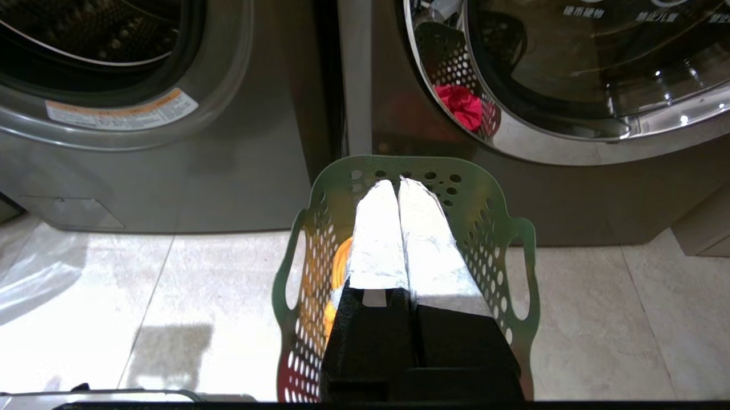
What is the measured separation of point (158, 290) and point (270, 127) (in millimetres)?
444

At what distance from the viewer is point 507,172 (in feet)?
1.947

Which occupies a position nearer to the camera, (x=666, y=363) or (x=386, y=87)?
(x=386, y=87)

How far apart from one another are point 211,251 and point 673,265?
101.1 cm

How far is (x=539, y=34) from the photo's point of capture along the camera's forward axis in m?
0.399

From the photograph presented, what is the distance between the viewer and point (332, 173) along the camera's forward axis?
1.793ft

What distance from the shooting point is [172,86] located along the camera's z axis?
532 mm

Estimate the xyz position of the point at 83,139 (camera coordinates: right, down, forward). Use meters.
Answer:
(-0.454, -0.105, 0.584)

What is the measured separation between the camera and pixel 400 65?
1.475 ft

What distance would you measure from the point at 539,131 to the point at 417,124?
16.6 cm

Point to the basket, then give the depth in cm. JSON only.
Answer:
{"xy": [512, 228], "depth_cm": 46.3}

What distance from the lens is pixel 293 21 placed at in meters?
0.446

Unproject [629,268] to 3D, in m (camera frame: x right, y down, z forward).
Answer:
(0.573, 0.138, 0.784)

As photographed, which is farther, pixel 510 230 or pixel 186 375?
pixel 186 375

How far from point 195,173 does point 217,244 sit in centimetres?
21.8

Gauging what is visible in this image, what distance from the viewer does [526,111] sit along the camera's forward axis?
0.480 m

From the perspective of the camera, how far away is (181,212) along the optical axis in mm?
744
